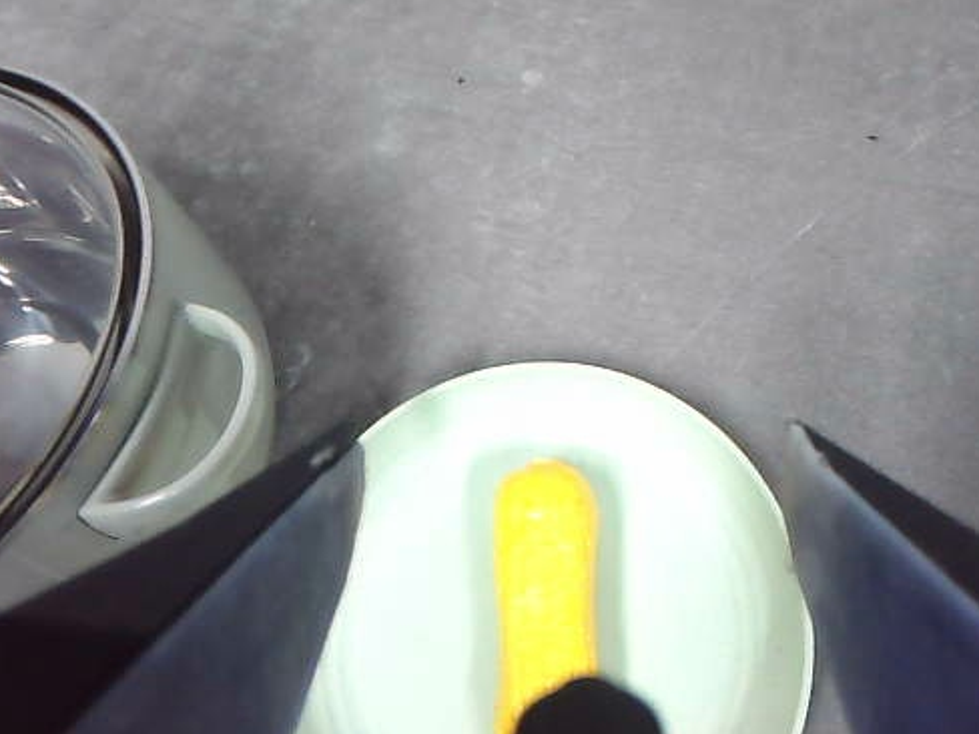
Question: Is the lid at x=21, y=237 located right of the jaws in this frame?
Answer: no

Question: With fingertips that can travel 10 centimeters in a straight line, would the gripper fail to reach the yellow corn?
Answer: yes

Question: If someone slid the lid over to the yellow corn, would it travel up or down in the frame?
Answer: down

